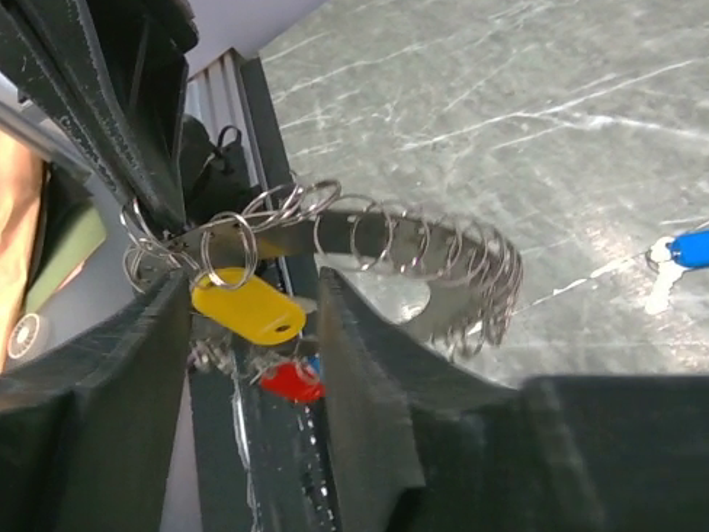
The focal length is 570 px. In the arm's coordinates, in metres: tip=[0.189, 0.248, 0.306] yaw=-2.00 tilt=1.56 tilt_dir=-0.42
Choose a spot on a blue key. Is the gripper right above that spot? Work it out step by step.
Blue key: pixel (695, 250)
Where the gripper would land: (546, 497)
Gap right in the picture: about 0.127 m
Gap up in the picture: about 0.124 m
Picture right, in the arm's axes = (cos(yaw), sin(yaw)) = (cos(-2.00), sin(-2.00)) = (-0.416, -0.909)
Picture up, in the arm's axes = (-sin(yaw), cos(yaw)) = (0.909, -0.416)
Move = gap right * picture right + gap up * picture up = 0.127 * (-0.416, -0.909) + 0.124 * (0.909, -0.416) = (0.060, -0.167) m
Goal = tip + move = (0.189, 0.248) + (0.060, -0.167) = (0.249, 0.081) m
Length of the move = sqrt(0.060^2 + (-0.167)^2) = 0.177 m
Lined up (within 0.02 m)? 0.177 >= 0.02, so no
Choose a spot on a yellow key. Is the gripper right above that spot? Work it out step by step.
Yellow key: pixel (256, 311)
Where the gripper would land: (546, 497)
Gap right in the picture: about -0.023 m
Gap up in the picture: about 0.012 m
Picture right, in the arm's axes = (cos(yaw), sin(yaw)) = (cos(-2.00), sin(-2.00)) = (-0.416, -0.909)
Picture up, in the arm's axes = (-sin(yaw), cos(yaw)) = (0.909, -0.416)
Move = gap right * picture right + gap up * picture up = -0.023 * (-0.416, -0.909) + 0.012 * (0.909, -0.416) = (0.020, 0.016) m
Goal = tip + move = (0.189, 0.248) + (0.020, 0.016) = (0.209, 0.264) m
Length of the move = sqrt(0.020^2 + 0.016^2) = 0.026 m
Lined up (within 0.02 m)? 0.026 >= 0.02, so no
